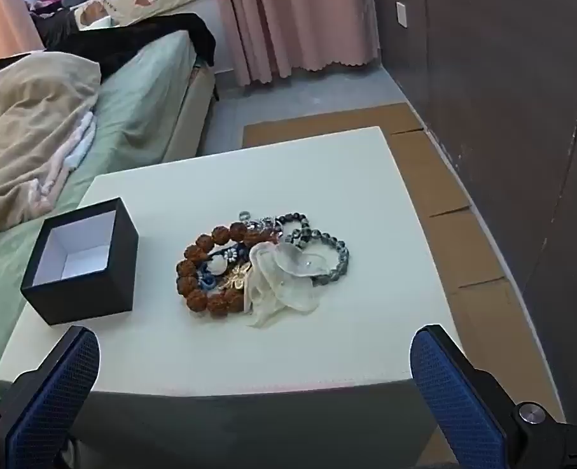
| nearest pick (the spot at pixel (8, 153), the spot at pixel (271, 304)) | the spot at pixel (271, 304) |
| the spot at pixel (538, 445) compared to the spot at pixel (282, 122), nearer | the spot at pixel (538, 445) |
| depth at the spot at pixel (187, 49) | 51 inches |
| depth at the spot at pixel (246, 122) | 63 inches |
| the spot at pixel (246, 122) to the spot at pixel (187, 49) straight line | 17 inches |
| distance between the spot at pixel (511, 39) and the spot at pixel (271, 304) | 28 inches |
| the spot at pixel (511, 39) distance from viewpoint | 25 inches |
